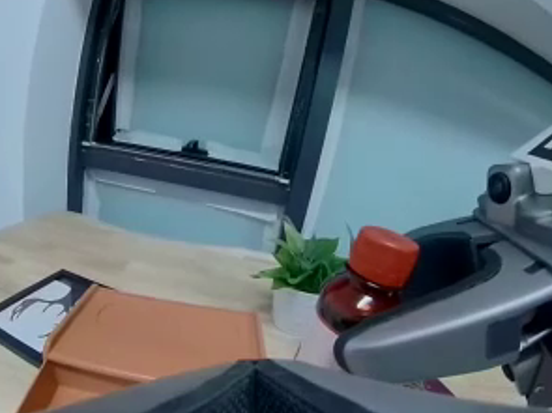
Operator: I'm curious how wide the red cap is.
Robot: Somewhere near 3.0 centimetres.
